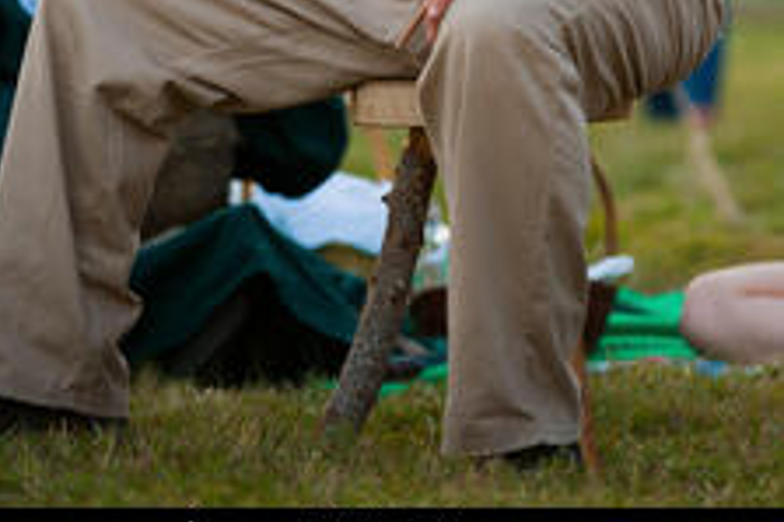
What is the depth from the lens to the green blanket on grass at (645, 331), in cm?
970.3
